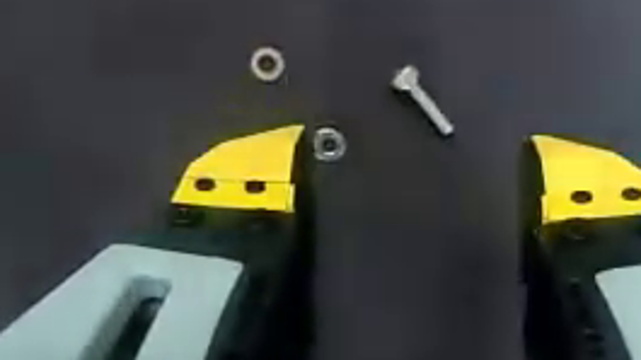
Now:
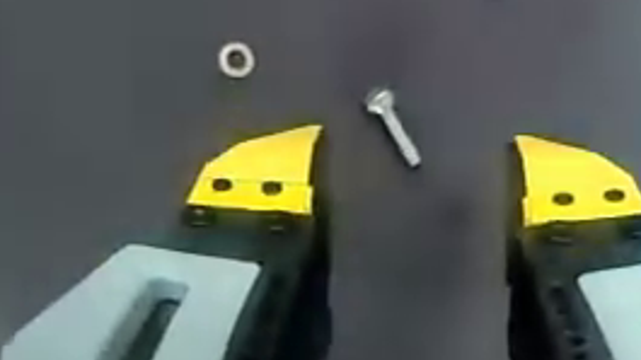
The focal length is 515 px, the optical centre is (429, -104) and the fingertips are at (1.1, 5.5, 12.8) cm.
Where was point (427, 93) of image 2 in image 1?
[445, 68]
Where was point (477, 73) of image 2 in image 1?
[487, 41]
